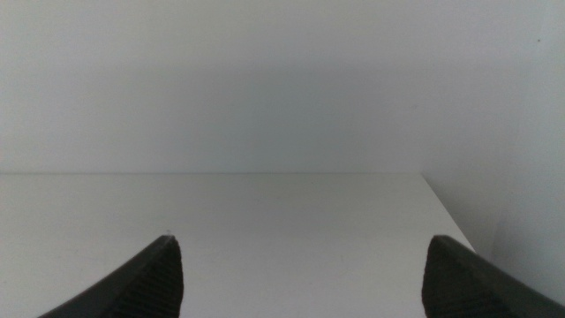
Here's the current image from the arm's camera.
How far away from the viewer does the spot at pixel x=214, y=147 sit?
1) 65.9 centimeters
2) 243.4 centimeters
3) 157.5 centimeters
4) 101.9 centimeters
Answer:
1
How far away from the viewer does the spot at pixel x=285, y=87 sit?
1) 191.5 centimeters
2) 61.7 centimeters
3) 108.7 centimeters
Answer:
2
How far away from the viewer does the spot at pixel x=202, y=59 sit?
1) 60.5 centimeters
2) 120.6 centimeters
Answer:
1
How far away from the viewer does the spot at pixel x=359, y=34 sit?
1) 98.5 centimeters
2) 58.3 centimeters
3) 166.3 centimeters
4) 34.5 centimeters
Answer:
2
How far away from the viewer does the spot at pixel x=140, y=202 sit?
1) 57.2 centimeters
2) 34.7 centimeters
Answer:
1
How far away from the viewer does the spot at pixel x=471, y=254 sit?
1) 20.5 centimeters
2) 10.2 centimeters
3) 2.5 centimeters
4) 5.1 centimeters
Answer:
2
